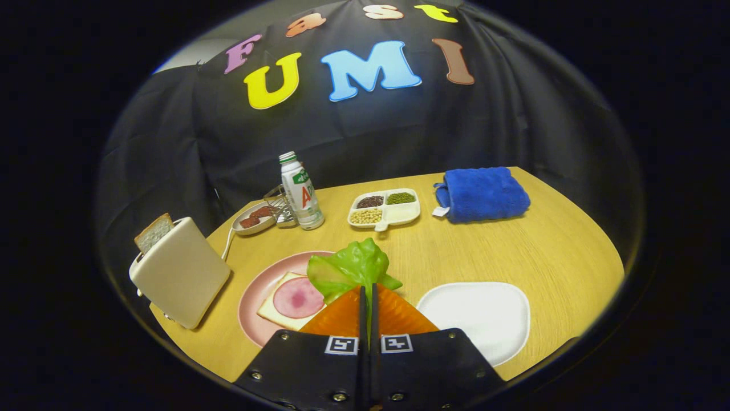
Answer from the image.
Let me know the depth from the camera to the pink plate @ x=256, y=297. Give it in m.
0.233 m
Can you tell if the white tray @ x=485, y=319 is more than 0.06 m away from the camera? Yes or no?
yes
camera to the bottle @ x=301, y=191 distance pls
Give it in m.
0.401 m
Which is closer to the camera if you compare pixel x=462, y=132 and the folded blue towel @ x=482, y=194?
the folded blue towel @ x=482, y=194
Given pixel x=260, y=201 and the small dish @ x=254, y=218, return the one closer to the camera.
the small dish @ x=254, y=218
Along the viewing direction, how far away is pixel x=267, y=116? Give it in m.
0.637 m
